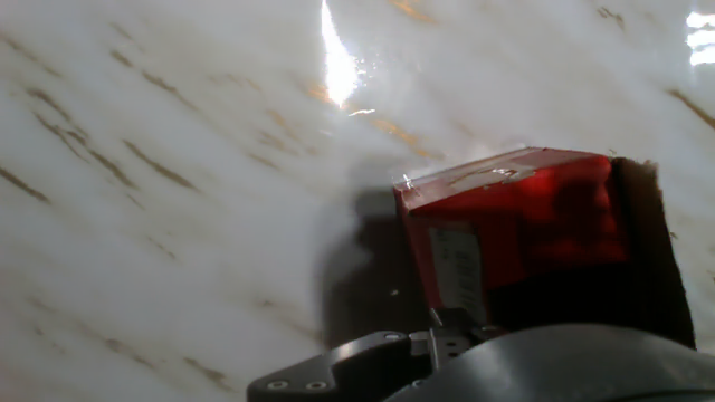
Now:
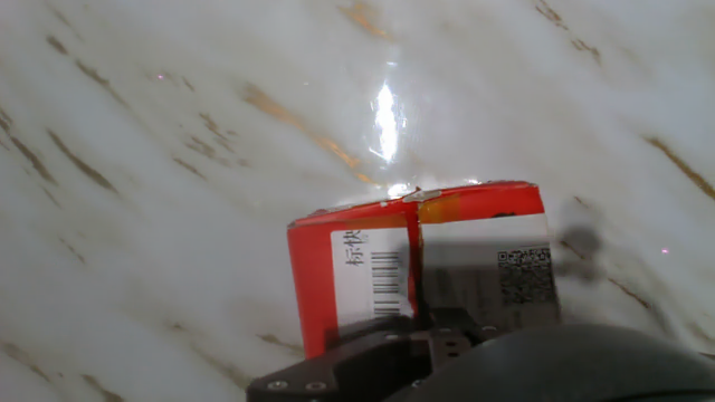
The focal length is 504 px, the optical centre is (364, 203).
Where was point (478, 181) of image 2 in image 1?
[527, 145]
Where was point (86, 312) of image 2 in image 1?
[182, 300]
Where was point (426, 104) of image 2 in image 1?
[471, 80]
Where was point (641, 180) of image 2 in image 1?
[665, 128]
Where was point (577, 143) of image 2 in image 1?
[607, 102]
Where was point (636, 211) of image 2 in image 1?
[661, 156]
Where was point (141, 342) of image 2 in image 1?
[235, 321]
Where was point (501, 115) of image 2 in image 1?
[539, 83]
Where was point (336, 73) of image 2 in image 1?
[388, 59]
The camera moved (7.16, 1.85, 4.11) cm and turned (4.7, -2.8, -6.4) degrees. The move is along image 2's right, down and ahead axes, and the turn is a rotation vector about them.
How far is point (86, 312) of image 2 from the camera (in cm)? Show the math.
Same point in image 1: (182, 300)
Lens distortion: small
With the camera's turn undone = (182, 300) rotated by (-4.7, 2.8, 6.4) degrees = (195, 322)
Disparity in x = 195 − 86 = 109 px
Pixels from centre = 195 − 364 = -169 px
Depth = (focal length × move right − pixels from centre × move ahead) / disparity = (504 × 7.16 − (-169) × 4.11) / 109 = (3608.64 − (-694.59)) / 109 = 4303.23 / 109 = 39.5 cm
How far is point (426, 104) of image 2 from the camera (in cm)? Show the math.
Same point in image 1: (471, 80)
Lens distortion: small
With the camera's turn undone = (471, 80) rotated by (-4.7, 2.8, 6.4) degrees = (506, 136)
Disparity in x = 506 − 426 = 80 px
Pixels from centre = 506 − 364 = 142 px
Depth = (focal length × move right − pixels from centre × move ahead) / disparity = (504 × 7.16 − 142 × 4.11) / 80 = (3608.64 − 583.62) / 80 = 3025.02 / 80 = 37.8 cm
